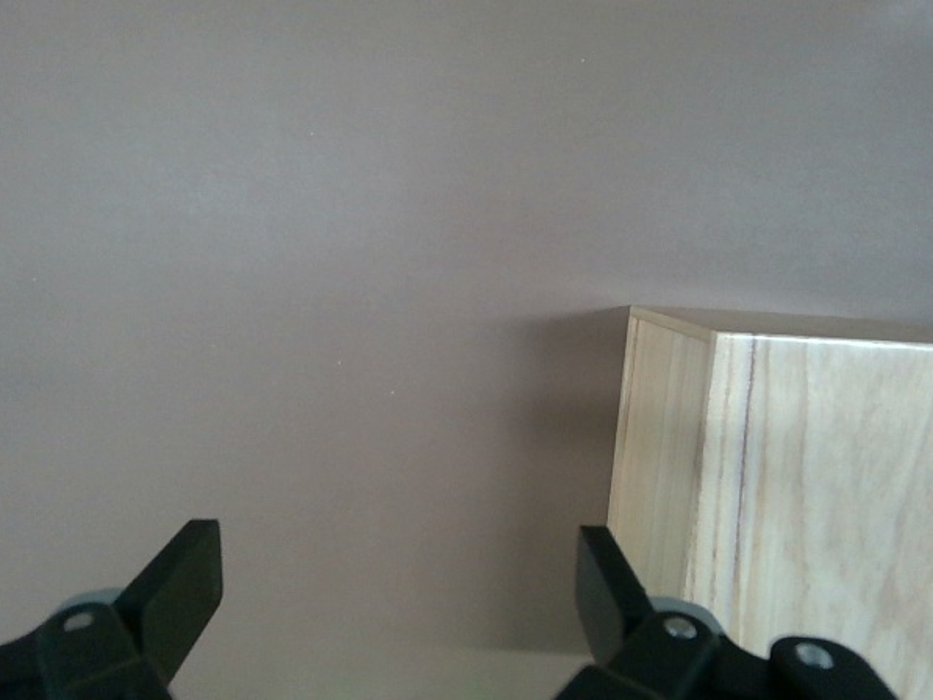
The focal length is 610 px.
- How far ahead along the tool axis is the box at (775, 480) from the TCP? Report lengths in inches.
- about 11.2 in
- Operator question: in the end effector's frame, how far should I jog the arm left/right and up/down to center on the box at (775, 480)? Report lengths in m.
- 0.264 m right; 0.075 m down
